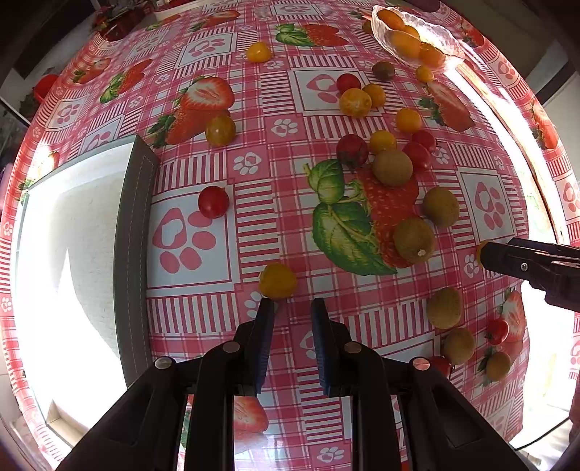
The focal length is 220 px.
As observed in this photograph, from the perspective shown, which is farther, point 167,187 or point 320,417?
point 167,187

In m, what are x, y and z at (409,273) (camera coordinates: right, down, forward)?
(0.076, 0.017, 0.132)

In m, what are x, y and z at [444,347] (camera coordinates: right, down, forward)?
(0.103, 0.068, 0.114)

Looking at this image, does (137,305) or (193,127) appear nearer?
(137,305)

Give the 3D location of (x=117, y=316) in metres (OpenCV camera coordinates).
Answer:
(-0.097, 0.038, 0.092)

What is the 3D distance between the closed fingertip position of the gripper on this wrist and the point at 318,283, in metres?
0.021

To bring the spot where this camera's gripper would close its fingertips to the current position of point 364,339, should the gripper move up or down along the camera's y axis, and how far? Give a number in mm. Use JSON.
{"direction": "down", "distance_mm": 22}

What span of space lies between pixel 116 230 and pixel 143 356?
8.1 cm

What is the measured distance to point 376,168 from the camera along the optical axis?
0.425 ft

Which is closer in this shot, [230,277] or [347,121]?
[230,277]

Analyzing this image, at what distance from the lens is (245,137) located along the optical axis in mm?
149

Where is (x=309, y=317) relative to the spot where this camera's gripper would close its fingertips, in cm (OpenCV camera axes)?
(1.0, 0.7, -0.3)

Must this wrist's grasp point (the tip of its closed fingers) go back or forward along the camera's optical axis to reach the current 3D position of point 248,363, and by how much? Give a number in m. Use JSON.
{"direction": "back", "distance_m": 0.061}

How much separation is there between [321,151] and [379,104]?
72 millimetres

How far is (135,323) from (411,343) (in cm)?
17.9

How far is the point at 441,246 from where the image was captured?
13.5cm

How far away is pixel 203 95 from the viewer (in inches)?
6.21

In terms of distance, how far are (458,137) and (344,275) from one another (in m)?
0.181

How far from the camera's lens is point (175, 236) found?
0.443 feet

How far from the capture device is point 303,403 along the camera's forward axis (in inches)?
4.62

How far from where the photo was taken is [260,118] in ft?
0.499

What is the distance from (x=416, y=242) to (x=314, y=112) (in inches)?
4.83

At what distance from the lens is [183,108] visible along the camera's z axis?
0.155 metres

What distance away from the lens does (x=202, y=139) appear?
0.149m

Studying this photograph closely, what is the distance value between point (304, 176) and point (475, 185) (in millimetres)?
155
